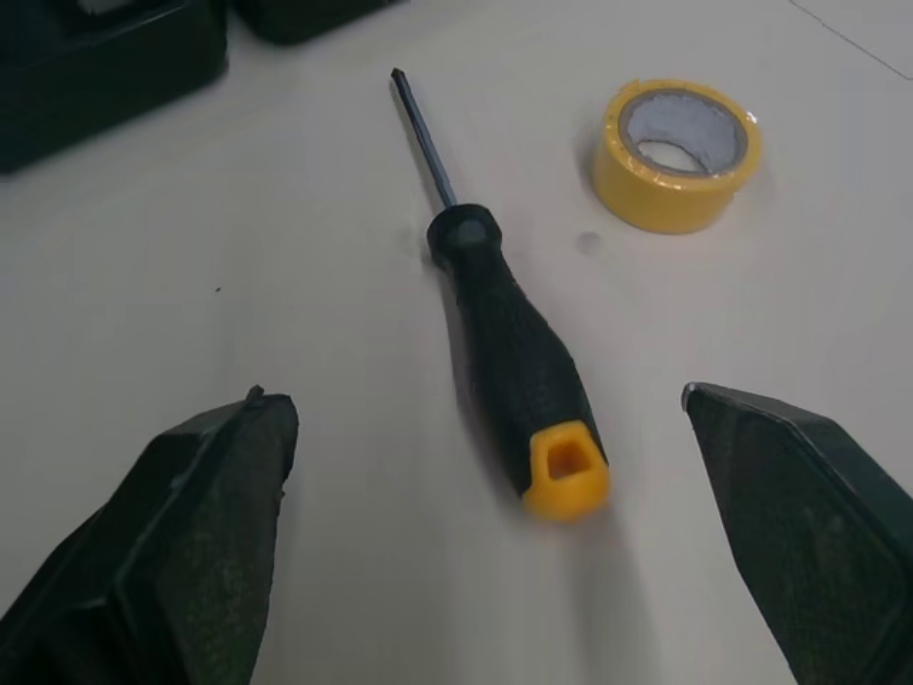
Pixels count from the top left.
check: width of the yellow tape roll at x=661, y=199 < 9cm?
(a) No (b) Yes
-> b
